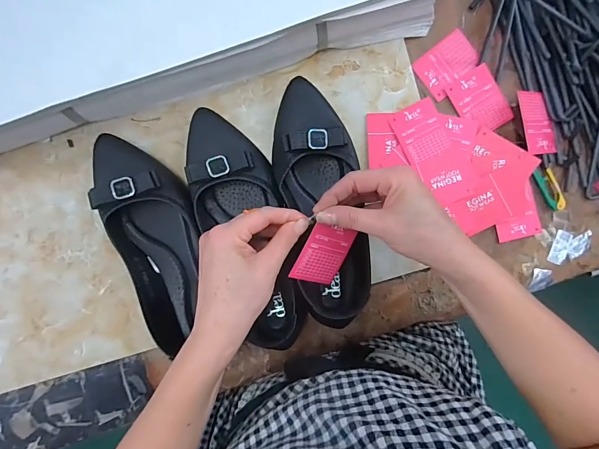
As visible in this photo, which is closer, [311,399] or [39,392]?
[311,399]

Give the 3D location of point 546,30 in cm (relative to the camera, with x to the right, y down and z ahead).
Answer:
(28.7, -22.5, 39.1)

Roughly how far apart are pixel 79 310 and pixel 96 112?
21.4 cm

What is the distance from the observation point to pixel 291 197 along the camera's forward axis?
383mm

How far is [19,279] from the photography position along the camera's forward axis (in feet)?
1.332

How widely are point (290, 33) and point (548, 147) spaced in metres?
0.317

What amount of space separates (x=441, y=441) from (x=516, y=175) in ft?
0.972

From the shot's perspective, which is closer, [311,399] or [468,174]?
[311,399]

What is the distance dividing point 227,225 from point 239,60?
18.9 centimetres

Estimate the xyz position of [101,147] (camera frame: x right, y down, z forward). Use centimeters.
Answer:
(-20.1, -7.9, 37.4)

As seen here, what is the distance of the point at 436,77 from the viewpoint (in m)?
0.405

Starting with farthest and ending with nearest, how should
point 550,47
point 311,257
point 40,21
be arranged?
point 40,21
point 550,47
point 311,257

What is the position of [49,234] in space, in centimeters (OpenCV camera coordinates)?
(-27.5, 1.1, 40.8)

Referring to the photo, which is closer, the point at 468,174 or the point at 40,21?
the point at 468,174

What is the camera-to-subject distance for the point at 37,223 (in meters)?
0.408

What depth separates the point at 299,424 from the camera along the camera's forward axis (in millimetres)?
275

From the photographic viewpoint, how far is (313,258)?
13.19 inches

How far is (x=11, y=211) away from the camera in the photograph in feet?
1.337

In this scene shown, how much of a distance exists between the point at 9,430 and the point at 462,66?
0.667 metres

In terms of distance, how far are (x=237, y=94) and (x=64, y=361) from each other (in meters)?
0.355

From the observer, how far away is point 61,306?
405 millimetres

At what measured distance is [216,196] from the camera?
39.1 centimetres

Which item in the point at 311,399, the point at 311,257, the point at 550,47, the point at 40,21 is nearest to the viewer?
the point at 311,399
